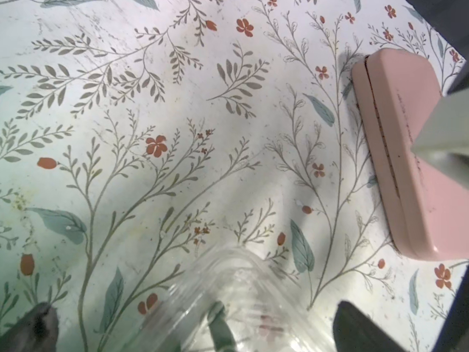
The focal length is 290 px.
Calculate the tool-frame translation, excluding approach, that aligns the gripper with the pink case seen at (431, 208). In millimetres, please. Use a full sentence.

To line the gripper up with the pink case seen at (431, 208) in its own frame, it should move 173 mm right and 37 mm down.

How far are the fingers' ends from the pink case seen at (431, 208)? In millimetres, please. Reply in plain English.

Straight-line range from the fingertips to the pink case seen at (431, 208): 205 mm.

